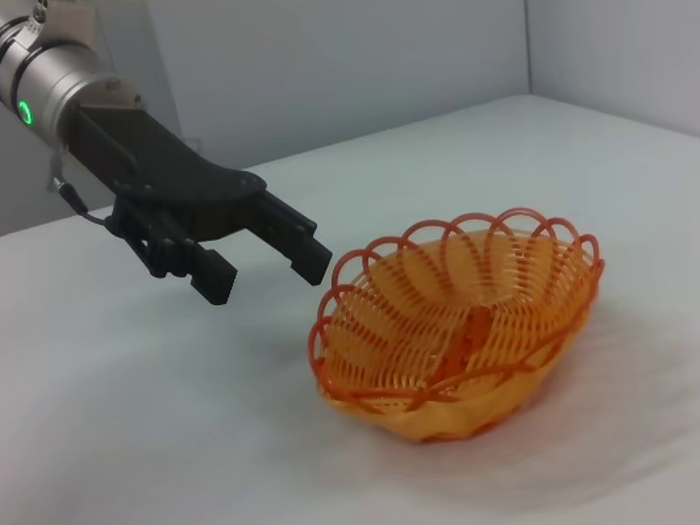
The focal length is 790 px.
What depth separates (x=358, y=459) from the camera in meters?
0.379

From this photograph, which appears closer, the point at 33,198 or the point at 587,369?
the point at 587,369

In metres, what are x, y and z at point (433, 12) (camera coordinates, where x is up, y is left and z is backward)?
(0.275, -0.092, -0.888)

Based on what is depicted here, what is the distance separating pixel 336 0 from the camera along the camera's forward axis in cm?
85.7

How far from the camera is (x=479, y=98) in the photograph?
3.096ft

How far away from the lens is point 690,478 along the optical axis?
330 millimetres

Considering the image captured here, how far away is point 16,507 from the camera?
395 mm

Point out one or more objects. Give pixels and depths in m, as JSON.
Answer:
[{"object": "basket", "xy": [462, 323], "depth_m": 0.457}]

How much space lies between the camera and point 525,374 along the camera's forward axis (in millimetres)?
345

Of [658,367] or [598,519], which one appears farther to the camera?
[658,367]

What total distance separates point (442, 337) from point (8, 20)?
0.292m

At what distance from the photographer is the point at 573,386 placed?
1.323 ft

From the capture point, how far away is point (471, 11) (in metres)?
0.898

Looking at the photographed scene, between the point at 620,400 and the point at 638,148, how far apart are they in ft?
1.251

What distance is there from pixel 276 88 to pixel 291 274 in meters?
0.350

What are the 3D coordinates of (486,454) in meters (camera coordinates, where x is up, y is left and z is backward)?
(-0.089, -0.063, -0.367)

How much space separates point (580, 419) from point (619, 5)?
0.511 meters

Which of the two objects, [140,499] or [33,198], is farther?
[33,198]
